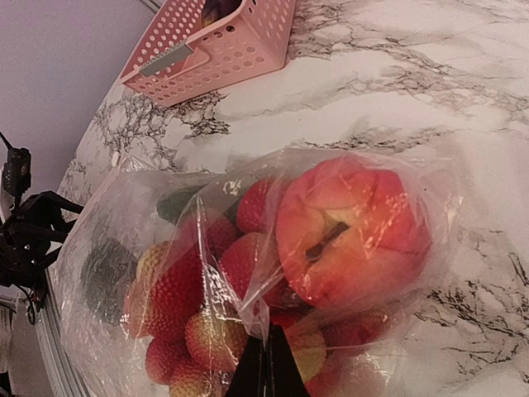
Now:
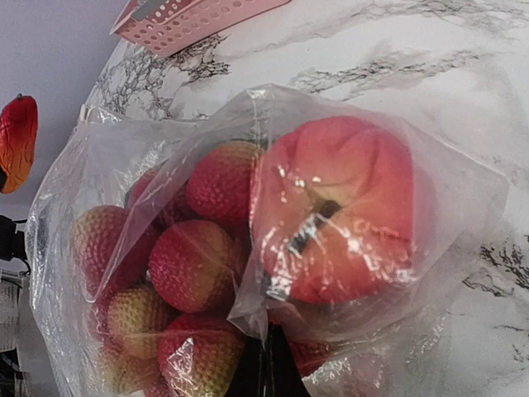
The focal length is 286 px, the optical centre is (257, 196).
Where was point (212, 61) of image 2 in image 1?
[213, 119]
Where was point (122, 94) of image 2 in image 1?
[124, 136]
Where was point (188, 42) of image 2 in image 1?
[190, 96]
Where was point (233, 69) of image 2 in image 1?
[233, 129]
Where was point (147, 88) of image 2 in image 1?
[150, 135]
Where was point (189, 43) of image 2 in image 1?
[190, 96]
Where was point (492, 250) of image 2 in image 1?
[439, 292]
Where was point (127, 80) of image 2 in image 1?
[128, 122]
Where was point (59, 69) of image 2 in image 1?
[58, 101]
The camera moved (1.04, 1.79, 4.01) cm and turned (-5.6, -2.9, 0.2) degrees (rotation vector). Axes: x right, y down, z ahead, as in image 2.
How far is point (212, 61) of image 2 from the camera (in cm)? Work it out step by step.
In image 1: (213, 119)
Lens distortion: too large to triangulate
Estimated depth ~ 25.5 cm
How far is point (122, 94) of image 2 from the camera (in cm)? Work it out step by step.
In image 1: (124, 136)
Lens distortion: too large to triangulate
Estimated depth ~ 40.2 cm
